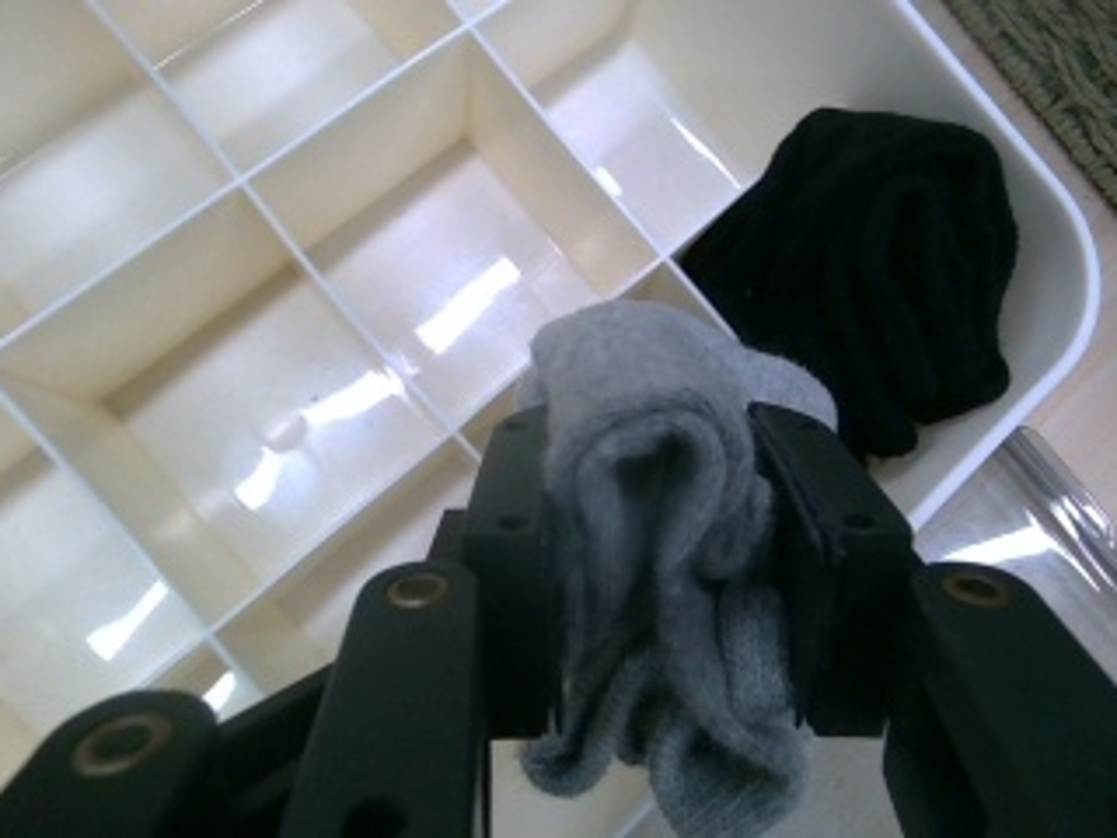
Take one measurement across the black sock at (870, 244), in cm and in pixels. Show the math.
Physical span ≈ 6.6 cm
Edge pixels: (779, 151), (1008, 386)
Apparent span = sqrt((1008 - 779)^2 + (386 - 151)^2) = 328 px
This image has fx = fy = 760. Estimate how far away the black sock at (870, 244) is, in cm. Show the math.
Distance = focal length * physical span / apparent span = 760 * 6.6 / 328 = 15.3 cm
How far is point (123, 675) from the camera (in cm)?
17.1
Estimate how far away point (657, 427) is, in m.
0.080
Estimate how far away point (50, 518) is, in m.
0.173
